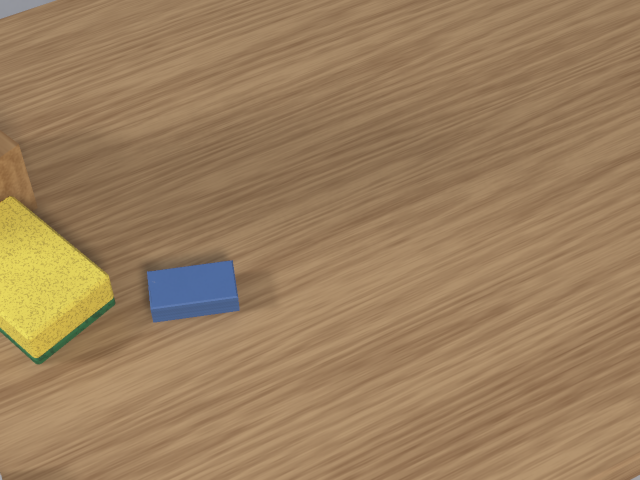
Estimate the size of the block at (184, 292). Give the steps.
Real size ≈ 5.0 cm
Edge pixels: (149, 297), (235, 285)
Apparent size = √((235 - 149)² + (297 - 285)²) = 87 px
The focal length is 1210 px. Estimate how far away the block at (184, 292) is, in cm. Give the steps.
Distance from the camera = focal length · real size / apparent size = 1210 · 5.0 / 87 = 69.5 cm
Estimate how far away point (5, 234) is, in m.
0.72
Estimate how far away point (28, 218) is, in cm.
72.7
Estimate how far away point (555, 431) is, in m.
0.67
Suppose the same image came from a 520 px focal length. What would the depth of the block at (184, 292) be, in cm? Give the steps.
Distance from the camera = focal length · real size / apparent size = 520 · 5.0 / 87 = 29.9 cm
